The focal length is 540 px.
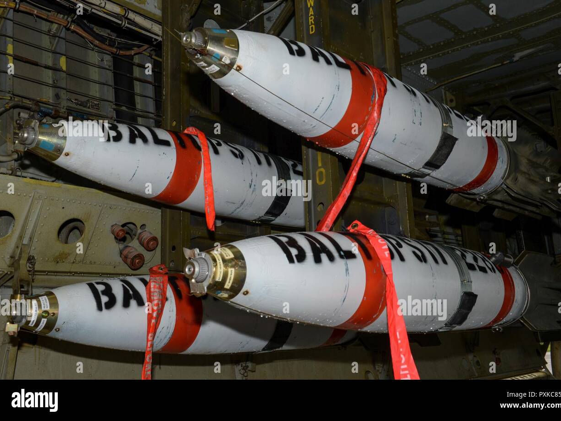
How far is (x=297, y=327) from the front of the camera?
3323mm

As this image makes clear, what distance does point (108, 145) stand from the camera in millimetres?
2801

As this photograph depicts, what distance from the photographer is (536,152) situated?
3.99m

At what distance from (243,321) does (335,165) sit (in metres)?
1.02

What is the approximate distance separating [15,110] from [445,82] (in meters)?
3.85

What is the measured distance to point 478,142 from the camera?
3.31 meters

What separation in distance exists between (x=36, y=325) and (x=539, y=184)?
338 cm

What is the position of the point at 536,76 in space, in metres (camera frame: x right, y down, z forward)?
(2.47, -1.29, 5.19)

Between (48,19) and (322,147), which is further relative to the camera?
(48,19)

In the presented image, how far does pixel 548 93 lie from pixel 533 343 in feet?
9.73

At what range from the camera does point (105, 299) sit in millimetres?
2672

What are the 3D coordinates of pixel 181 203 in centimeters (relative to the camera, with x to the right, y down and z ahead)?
(-59, -4, 322)

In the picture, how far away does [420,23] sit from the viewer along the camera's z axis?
4304 mm

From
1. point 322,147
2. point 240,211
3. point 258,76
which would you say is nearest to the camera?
point 258,76

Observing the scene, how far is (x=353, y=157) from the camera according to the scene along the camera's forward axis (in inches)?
108

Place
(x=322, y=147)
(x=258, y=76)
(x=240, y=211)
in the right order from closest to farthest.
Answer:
(x=258, y=76), (x=322, y=147), (x=240, y=211)

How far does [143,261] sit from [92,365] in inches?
27.8

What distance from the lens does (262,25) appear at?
4283 mm

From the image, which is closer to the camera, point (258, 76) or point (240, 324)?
point (258, 76)

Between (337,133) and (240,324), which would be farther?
(240,324)

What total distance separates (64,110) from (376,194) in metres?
1.99

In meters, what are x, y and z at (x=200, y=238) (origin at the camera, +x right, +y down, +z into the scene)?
(-0.54, 0.19, 3.65)

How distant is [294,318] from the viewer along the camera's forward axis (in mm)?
2066
